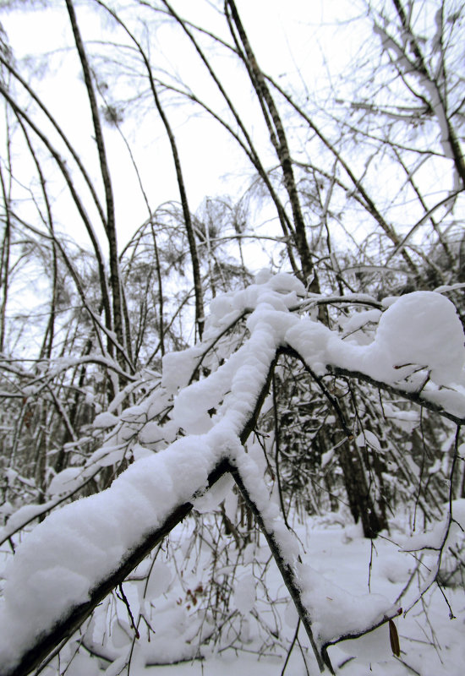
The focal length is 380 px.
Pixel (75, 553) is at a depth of 18.0 in.
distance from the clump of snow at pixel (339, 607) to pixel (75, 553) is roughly 14.7 in
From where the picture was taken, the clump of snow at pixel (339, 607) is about 21.4 in away.
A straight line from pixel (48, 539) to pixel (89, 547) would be 1.9 in long.
